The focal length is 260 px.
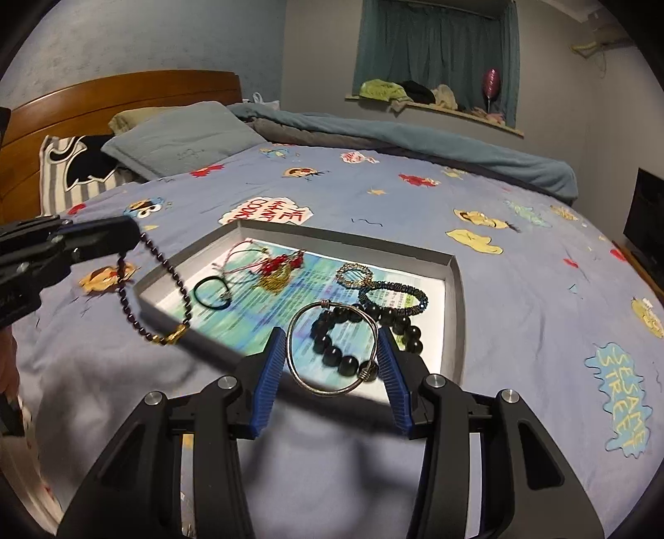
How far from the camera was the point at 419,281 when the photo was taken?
27.0cm

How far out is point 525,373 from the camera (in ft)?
0.520

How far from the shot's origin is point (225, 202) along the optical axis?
18.66 inches

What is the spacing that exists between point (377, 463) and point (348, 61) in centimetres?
250.7

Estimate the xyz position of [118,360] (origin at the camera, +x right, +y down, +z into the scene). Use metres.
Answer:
(-0.188, 0.080, 0.160)

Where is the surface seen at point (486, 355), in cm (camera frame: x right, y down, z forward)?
(13.7, 7.3, 18.2)

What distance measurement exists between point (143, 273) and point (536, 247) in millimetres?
650

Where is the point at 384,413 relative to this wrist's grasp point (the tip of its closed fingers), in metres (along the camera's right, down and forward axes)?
(0.031, 0.046, 0.000)

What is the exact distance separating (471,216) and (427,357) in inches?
15.84

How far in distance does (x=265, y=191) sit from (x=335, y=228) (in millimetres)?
240

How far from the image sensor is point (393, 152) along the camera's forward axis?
102.5 centimetres

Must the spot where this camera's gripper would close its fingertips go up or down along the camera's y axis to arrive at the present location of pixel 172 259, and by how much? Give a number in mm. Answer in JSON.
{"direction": "up", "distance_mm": 50}

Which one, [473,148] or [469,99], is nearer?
[473,148]

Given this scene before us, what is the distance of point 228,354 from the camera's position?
0.157 meters

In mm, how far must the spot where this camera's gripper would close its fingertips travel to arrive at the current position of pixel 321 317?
91

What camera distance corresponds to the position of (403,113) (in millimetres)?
1822

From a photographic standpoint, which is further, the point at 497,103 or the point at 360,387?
the point at 497,103

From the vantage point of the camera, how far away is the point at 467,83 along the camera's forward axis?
5.956 ft

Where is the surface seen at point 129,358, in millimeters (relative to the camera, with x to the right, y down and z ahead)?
(-177, 77, 167)

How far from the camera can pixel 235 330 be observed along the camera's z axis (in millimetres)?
212

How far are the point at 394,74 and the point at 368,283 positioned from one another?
2.758 m

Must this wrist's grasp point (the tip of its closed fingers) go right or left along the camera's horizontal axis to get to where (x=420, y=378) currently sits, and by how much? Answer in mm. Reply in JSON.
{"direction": "right", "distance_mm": 31}

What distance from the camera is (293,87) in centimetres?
195.1

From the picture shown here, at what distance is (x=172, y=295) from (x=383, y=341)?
0.243m

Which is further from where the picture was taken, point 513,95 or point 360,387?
point 513,95

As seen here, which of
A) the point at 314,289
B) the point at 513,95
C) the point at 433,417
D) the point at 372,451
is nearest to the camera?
the point at 433,417

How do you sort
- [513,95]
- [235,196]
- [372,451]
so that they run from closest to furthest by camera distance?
[372,451] → [235,196] → [513,95]
